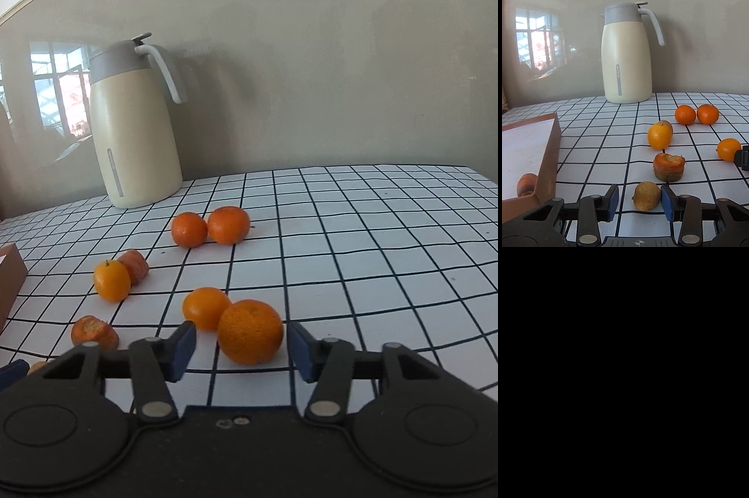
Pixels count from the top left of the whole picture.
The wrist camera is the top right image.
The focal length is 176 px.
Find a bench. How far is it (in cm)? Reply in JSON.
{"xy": [744, 106], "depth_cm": 40.4}
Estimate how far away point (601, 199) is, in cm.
10.1
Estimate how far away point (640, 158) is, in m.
0.236
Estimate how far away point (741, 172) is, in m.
0.192
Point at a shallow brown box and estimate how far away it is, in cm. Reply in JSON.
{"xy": [546, 163], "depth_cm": 17.0}
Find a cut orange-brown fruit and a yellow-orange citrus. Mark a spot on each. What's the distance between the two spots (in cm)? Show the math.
Cut orange-brown fruit: pixel (669, 166), depth ~ 18.3 cm
Yellow-orange citrus: pixel (660, 136), depth ~ 23.3 cm
Gap across the image ~ 3.6 cm
Depth gap = 23.3 - 18.3 = 5.0 cm
Straight-line distance = sqrt(gap across the image**2 + depth gap**2) = sqrt(3.6**2 + 5.0**2) = 6.2 cm
